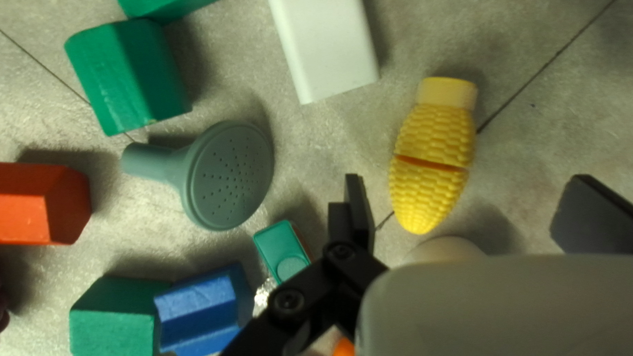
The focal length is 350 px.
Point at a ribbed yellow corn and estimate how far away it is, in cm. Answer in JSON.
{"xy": [432, 155], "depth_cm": 16.0}
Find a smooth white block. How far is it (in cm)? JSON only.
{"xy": [326, 46], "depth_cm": 15.6}
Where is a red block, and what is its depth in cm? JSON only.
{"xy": [43, 205], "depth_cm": 15.3}
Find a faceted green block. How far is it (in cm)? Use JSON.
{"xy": [128, 75], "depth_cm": 14.1}
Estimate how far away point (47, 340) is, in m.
0.209
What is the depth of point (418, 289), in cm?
7.5
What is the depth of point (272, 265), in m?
0.179
